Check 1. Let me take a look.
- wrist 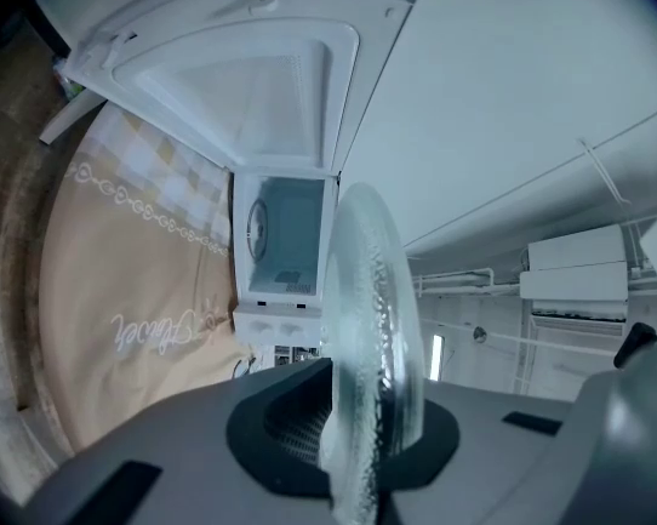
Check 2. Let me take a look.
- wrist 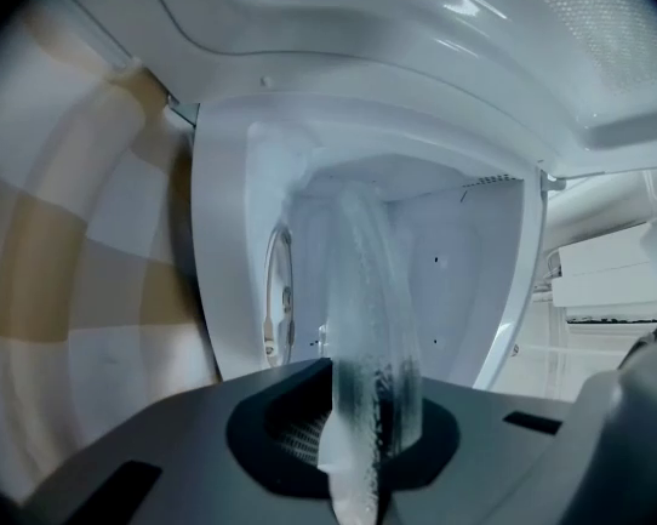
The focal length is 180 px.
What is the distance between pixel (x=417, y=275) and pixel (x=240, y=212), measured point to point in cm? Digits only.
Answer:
26.0
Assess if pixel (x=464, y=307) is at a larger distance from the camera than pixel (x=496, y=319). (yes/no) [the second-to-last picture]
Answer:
Yes.
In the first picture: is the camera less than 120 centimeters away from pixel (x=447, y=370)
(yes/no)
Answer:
No.
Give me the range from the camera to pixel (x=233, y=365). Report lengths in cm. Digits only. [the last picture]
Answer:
9.5
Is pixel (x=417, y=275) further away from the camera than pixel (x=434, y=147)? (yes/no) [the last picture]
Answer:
Yes.
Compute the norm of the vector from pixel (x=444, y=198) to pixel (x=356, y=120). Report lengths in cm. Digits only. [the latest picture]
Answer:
15.9
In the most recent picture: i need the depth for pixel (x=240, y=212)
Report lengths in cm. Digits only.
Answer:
8.0
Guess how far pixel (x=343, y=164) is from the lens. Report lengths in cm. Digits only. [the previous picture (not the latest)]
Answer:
29.6
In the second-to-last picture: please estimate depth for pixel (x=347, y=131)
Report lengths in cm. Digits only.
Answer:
19.0
